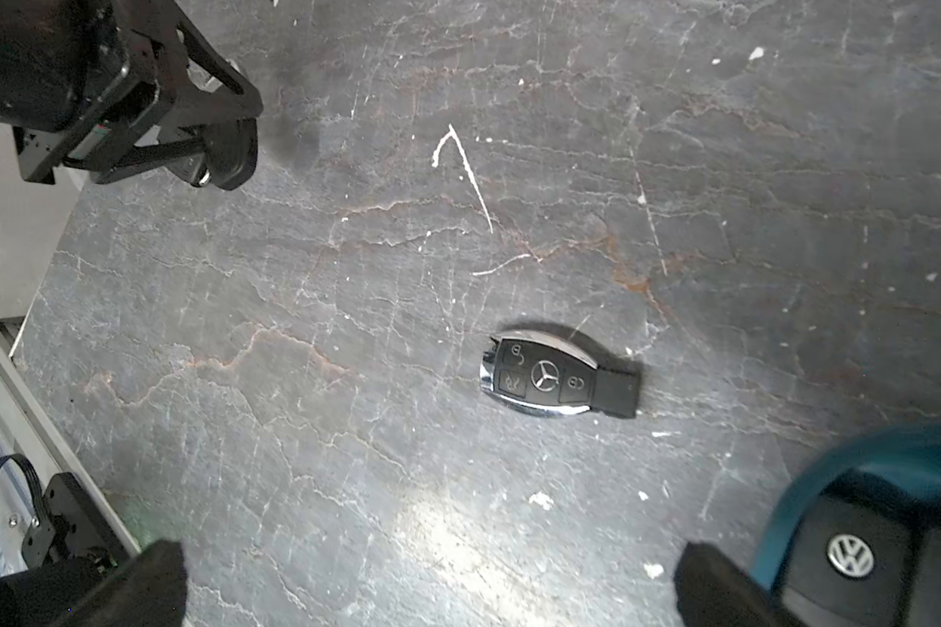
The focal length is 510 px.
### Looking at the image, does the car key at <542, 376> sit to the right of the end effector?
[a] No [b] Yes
[b] Yes

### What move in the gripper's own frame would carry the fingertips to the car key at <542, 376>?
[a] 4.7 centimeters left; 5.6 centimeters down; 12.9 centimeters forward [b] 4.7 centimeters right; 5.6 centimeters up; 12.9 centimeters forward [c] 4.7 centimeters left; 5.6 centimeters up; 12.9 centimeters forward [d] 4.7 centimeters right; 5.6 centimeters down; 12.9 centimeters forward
[d] 4.7 centimeters right; 5.6 centimeters down; 12.9 centimeters forward

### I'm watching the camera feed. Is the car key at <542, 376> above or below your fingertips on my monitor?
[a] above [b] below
[a] above

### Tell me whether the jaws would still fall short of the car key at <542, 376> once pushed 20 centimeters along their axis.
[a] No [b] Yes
[a] No

